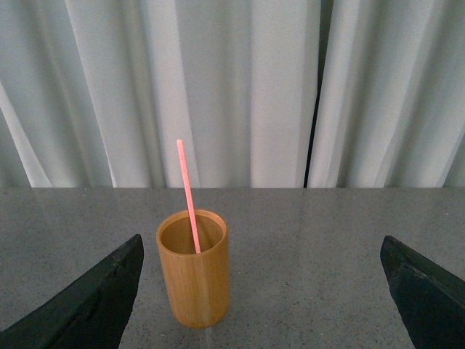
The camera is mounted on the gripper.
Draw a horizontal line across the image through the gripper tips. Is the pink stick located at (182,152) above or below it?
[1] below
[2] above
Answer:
[2]
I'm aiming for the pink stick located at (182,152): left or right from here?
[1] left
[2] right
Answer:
[1]
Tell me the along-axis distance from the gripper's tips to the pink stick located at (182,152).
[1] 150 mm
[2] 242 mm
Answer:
[2]
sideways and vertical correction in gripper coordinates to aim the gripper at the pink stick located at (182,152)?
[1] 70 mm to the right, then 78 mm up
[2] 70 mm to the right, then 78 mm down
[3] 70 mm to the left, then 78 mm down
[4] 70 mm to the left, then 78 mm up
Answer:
[3]
